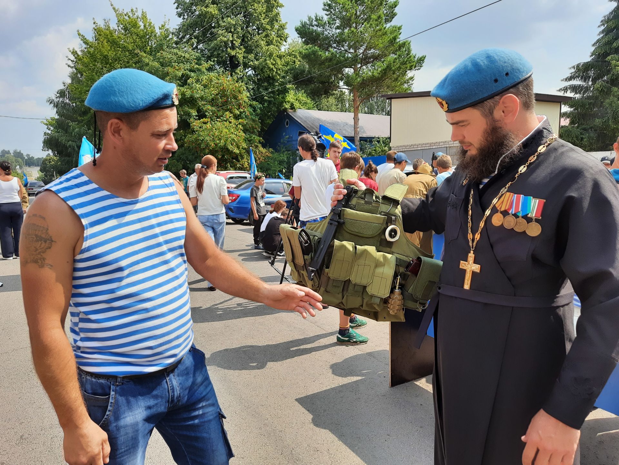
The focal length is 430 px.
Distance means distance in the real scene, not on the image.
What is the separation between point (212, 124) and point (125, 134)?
77.9 feet

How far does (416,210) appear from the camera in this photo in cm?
222

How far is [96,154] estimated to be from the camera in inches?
68.2

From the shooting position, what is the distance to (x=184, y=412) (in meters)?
1.70

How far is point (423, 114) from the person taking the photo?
24.8 metres

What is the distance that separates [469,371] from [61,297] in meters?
1.44

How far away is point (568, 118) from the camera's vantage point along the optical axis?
102ft

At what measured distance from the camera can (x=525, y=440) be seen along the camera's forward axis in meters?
1.40

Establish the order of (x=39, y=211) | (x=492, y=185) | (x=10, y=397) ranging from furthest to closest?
1. (x=10, y=397)
2. (x=492, y=185)
3. (x=39, y=211)

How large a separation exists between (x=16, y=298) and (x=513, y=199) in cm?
739

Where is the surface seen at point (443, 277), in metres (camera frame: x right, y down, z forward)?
(0.55, 0.18, 1.76)

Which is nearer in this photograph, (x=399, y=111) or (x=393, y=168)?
(x=393, y=168)

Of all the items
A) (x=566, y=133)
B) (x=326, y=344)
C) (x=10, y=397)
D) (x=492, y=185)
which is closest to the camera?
(x=492, y=185)

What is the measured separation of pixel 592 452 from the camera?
111 inches

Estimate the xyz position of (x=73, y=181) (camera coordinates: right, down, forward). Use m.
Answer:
(-0.81, -0.17, 1.48)

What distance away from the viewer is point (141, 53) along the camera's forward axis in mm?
27500

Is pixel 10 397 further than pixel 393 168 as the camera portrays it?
No

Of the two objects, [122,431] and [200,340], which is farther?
[200,340]

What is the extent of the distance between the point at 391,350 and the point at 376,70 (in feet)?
80.6

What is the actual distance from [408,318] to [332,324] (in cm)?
183

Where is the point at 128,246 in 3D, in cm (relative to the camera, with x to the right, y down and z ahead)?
(-64, 5, 152)

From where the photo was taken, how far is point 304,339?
190 inches

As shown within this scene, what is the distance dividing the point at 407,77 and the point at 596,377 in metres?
28.3
